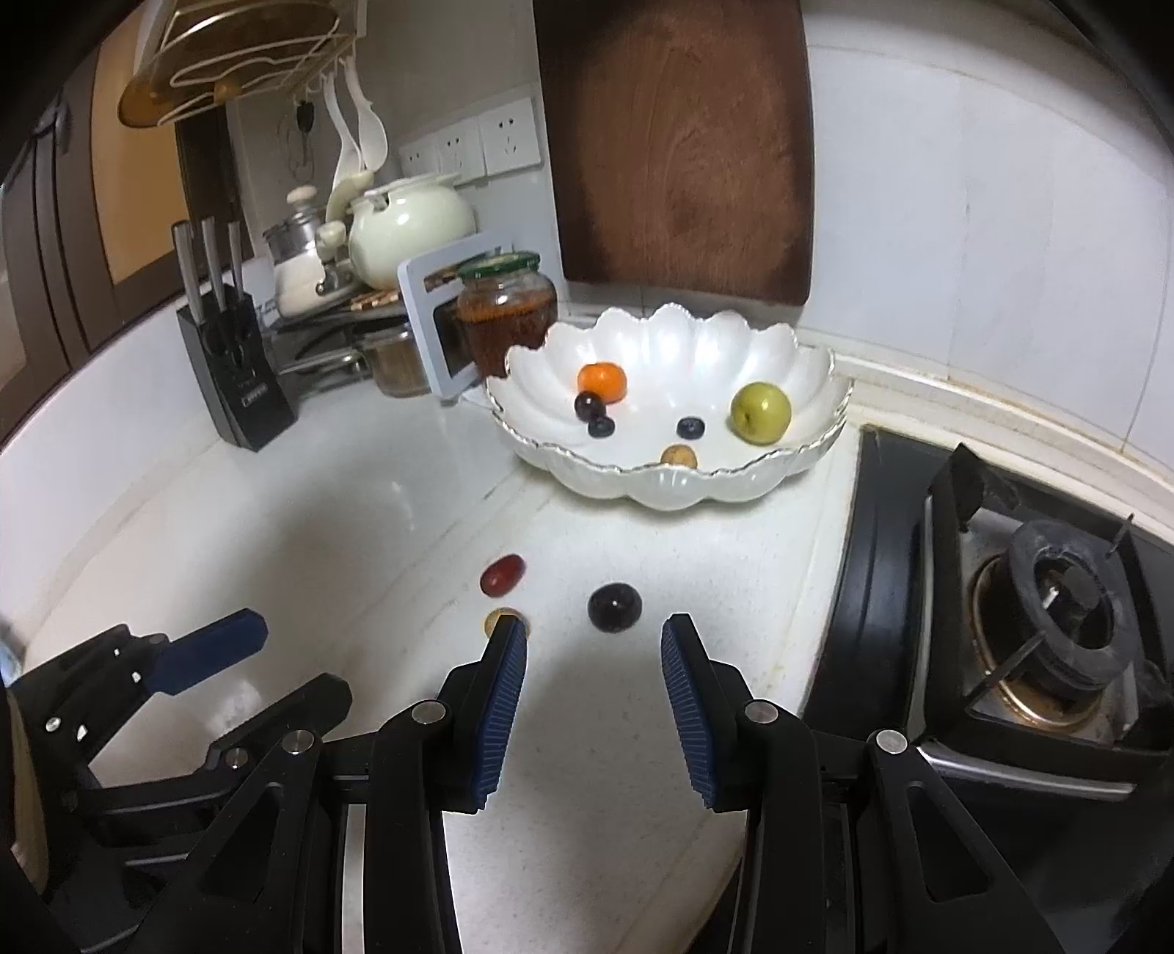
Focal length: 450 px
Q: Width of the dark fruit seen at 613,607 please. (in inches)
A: 1.1 in
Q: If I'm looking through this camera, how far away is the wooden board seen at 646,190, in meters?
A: 0.357 m
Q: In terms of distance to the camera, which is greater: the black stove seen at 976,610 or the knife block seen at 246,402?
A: The knife block
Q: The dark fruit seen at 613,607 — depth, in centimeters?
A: 22.9 cm
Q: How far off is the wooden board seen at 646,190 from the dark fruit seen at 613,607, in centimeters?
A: 37.9 cm
